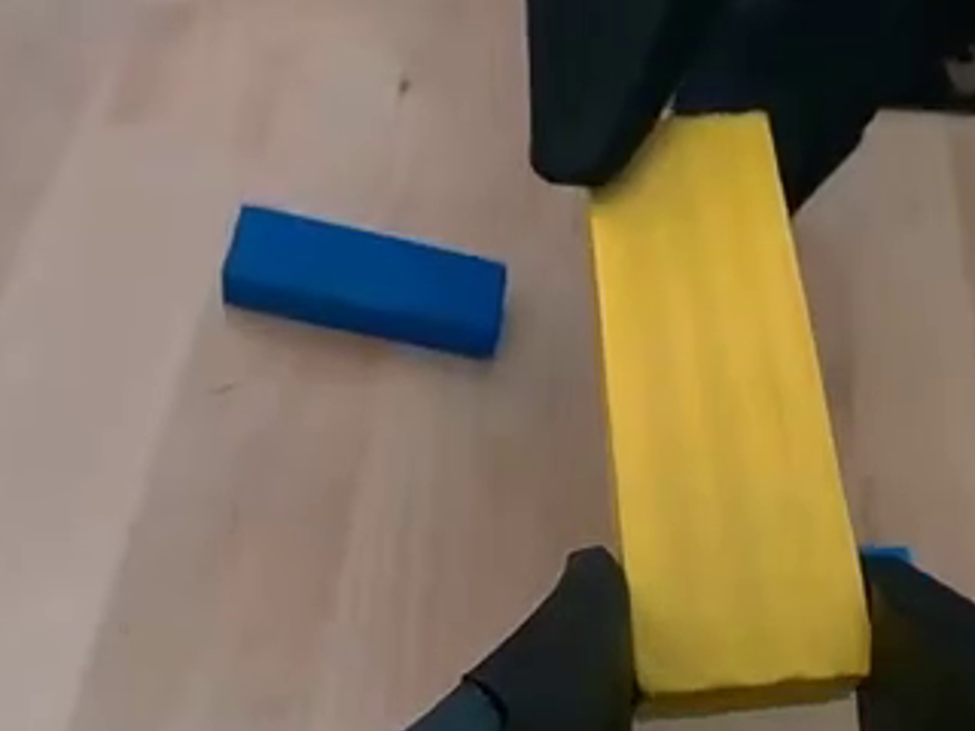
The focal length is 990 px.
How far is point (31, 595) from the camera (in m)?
0.212
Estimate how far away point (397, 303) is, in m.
0.258
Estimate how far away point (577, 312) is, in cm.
29.1
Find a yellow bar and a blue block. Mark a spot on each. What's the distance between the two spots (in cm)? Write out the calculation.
Yellow bar: pixel (741, 565), depth ≈ 9.7 cm
Blue block: pixel (336, 275), depth ≈ 25.6 cm
Offset in the image plane ≈ 10.5 cm
Depth offset = 25.6 − 9.7 = 15.9 cm
Distance = √(offset in the image plane² + depth offset²) = √(10.5² + 15.9²) = 19.1 cm
